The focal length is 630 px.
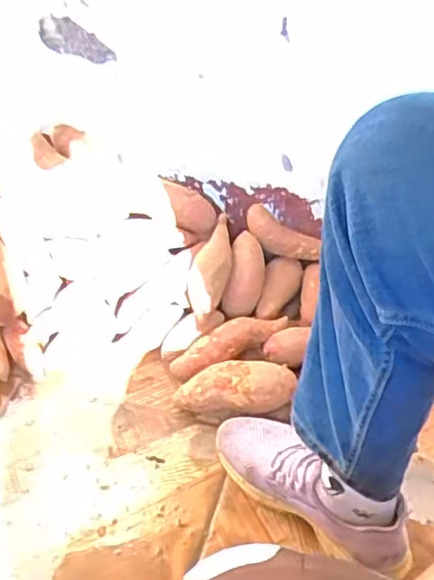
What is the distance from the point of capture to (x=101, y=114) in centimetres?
95.2

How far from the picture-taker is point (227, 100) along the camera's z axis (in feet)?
2.844

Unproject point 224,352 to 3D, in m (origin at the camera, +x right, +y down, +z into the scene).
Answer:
(0.010, 0.083, 0.831)

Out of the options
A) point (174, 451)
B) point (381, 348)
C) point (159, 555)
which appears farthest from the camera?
point (174, 451)

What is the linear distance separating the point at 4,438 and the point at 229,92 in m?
0.528

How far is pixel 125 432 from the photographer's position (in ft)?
2.603

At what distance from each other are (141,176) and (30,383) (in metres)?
0.341

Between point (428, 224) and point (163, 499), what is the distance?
478mm

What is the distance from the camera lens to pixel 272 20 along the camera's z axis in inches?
29.69

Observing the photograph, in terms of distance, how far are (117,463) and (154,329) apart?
0.699ft

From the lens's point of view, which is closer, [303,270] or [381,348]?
[381,348]

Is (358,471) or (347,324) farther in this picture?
(358,471)

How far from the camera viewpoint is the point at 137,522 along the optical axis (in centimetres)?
70.7

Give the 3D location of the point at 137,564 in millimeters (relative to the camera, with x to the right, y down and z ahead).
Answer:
(-85, 295, 667)

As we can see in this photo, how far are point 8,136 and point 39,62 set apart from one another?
15.5cm

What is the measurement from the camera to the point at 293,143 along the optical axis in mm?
870

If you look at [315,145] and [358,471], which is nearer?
[358,471]

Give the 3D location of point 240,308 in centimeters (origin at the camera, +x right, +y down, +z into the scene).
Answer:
(3.3, 2.7, 89.3)

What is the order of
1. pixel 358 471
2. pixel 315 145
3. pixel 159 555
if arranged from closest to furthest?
pixel 358 471
pixel 159 555
pixel 315 145

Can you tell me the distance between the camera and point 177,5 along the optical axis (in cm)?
69.1

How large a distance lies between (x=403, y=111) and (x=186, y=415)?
0.508 m

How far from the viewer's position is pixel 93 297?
2.963 feet

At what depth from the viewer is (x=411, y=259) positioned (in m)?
0.408
